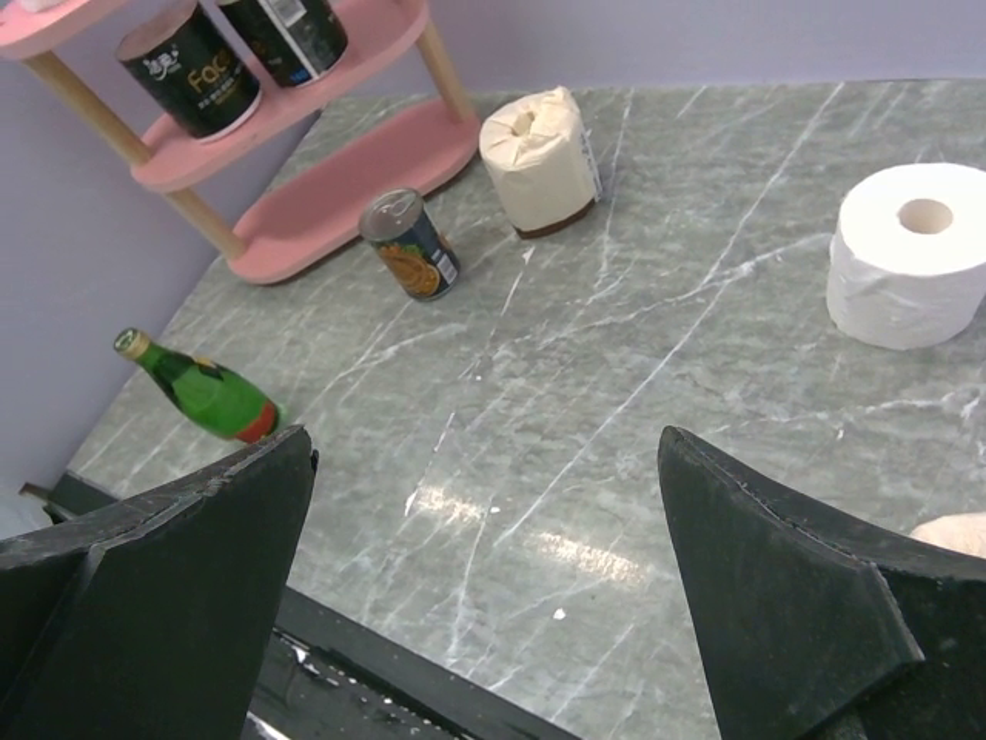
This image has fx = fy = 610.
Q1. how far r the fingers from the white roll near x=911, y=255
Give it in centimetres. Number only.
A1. 41.5

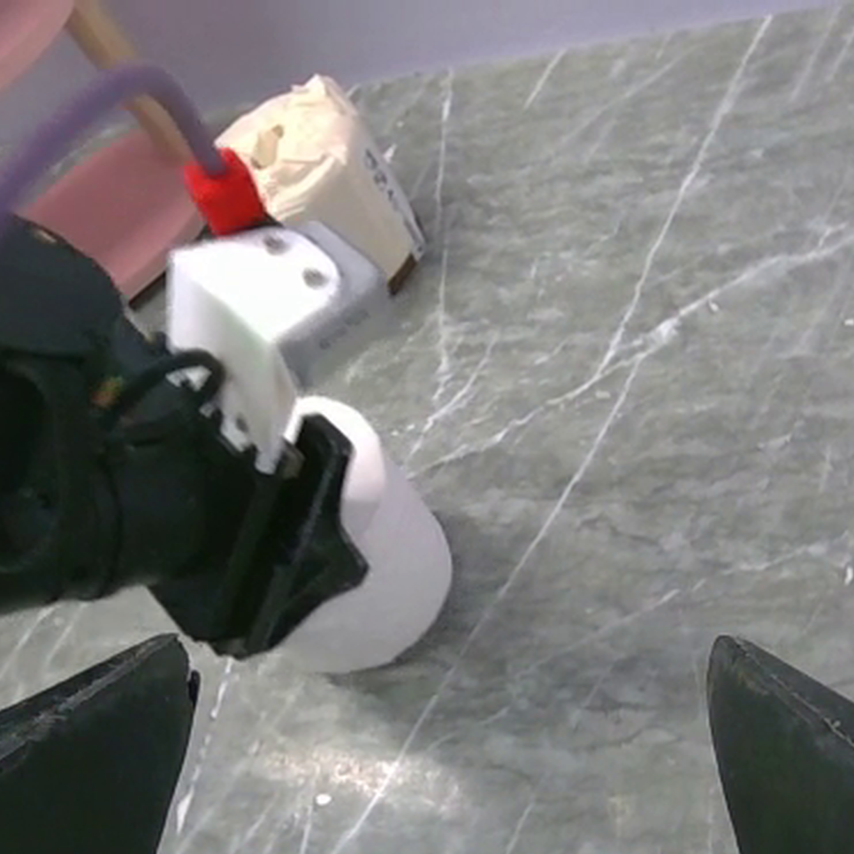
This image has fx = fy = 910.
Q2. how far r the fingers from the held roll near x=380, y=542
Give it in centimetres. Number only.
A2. 27.9

